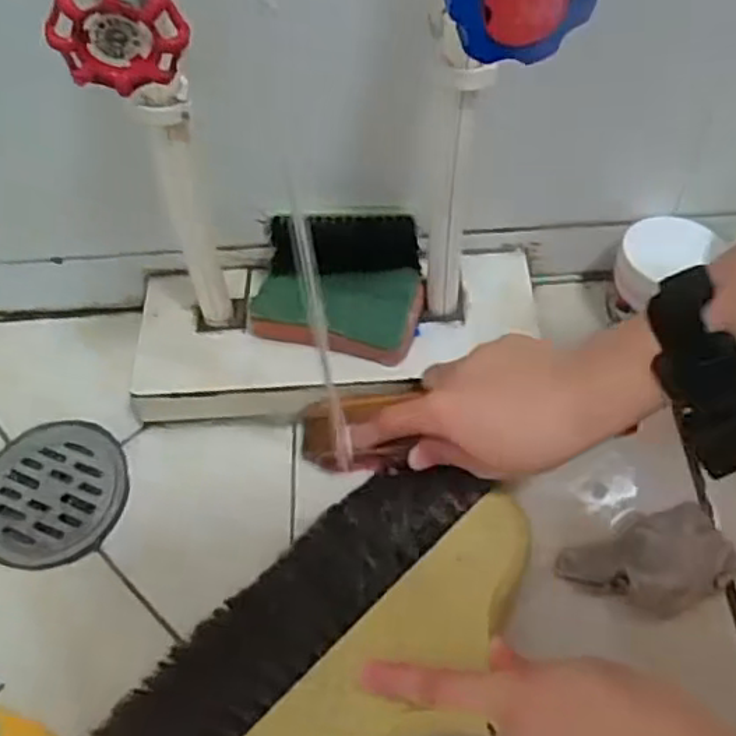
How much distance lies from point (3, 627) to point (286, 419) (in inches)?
8.32

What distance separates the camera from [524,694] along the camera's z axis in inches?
14.44

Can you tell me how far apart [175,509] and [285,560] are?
9.3 cm

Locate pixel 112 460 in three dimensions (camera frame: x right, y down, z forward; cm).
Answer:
(-17.5, 6.3, 54.6)

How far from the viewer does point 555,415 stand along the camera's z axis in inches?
15.49

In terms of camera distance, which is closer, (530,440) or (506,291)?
(530,440)

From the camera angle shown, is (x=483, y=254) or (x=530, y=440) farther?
(x=483, y=254)

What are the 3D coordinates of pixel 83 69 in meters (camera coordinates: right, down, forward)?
(-0.106, -0.111, 0.288)

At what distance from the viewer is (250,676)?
437 mm

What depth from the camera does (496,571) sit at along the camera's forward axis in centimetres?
44.5

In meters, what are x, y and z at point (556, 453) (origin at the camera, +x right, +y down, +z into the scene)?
(0.093, 0.042, 0.399)

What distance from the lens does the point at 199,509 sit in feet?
1.736

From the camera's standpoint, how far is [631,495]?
504mm

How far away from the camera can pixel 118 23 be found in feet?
0.907

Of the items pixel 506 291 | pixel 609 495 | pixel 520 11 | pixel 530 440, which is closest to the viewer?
pixel 520 11

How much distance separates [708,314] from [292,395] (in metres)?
0.270

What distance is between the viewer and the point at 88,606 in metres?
0.490

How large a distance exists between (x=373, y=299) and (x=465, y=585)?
0.185 meters

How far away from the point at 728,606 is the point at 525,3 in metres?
0.354

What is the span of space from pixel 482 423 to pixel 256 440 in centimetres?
18.4

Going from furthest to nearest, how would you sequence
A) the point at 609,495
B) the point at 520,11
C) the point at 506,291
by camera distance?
the point at 506,291 > the point at 609,495 > the point at 520,11

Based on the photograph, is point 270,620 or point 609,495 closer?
point 270,620

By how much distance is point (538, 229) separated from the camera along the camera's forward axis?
21.94 inches
